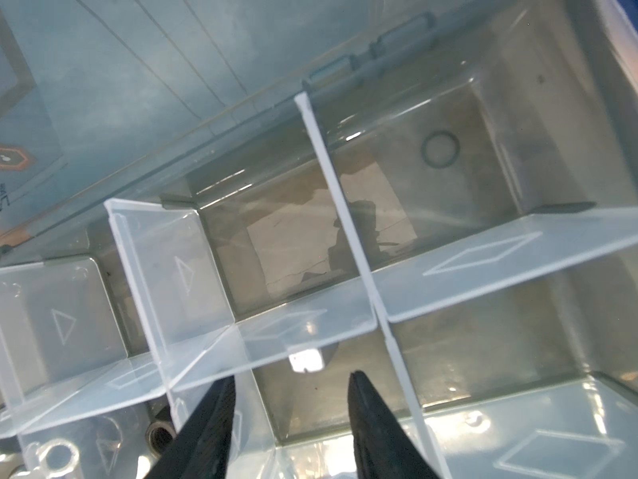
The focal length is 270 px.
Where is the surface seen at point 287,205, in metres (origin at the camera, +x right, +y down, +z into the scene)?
(-0.016, -0.016, 0.133)

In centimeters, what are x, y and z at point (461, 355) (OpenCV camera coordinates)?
(6.3, 4.8, 12.9)

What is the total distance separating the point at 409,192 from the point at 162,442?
0.18m

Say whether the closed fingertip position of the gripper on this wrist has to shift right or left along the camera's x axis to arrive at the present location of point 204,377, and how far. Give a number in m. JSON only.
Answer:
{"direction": "left", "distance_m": 0.025}

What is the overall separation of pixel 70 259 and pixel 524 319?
0.730ft

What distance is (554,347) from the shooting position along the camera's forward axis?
0.12 m

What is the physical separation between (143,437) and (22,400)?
0.07 m

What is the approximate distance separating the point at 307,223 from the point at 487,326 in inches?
3.54

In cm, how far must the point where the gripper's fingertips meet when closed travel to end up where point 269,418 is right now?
6.1

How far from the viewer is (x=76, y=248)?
0.12 m

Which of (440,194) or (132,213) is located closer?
(132,213)

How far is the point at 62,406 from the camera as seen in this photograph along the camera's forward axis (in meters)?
0.10

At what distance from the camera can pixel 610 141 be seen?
0.264 feet

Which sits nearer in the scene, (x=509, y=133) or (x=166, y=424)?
(x=509, y=133)

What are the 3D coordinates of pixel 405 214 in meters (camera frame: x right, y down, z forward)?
(0.039, -0.011, 0.127)

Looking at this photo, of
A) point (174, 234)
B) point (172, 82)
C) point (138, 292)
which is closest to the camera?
point (138, 292)

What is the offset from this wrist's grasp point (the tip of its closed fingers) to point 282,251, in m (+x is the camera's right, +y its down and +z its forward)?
(-0.008, -0.043, 0.040)

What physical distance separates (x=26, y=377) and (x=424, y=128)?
0.20 meters

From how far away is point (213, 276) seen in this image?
13.2 centimetres

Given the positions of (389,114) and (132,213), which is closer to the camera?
(132,213)

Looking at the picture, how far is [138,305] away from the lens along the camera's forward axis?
84 millimetres

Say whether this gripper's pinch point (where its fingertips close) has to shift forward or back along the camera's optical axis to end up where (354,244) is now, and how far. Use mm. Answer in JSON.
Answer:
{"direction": "back", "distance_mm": 19}

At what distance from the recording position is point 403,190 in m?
0.13

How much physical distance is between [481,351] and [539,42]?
0.362 ft

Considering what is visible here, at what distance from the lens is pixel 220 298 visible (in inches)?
5.19

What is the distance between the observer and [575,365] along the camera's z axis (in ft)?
0.41

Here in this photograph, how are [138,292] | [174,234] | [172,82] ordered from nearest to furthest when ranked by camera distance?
[138,292]
[174,234]
[172,82]
